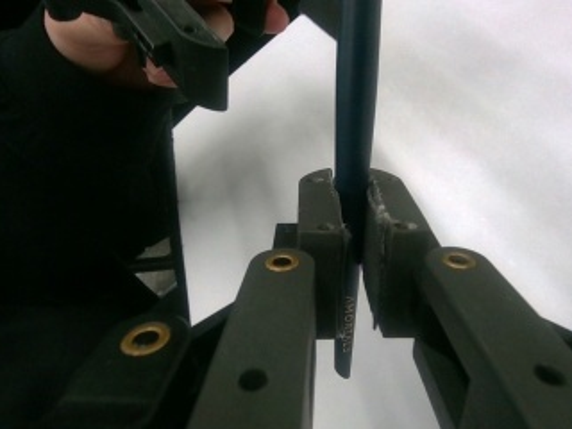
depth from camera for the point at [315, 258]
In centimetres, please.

8.0 centimetres

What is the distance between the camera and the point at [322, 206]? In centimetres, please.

9.1 centimetres

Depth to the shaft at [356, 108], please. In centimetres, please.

8.8 centimetres

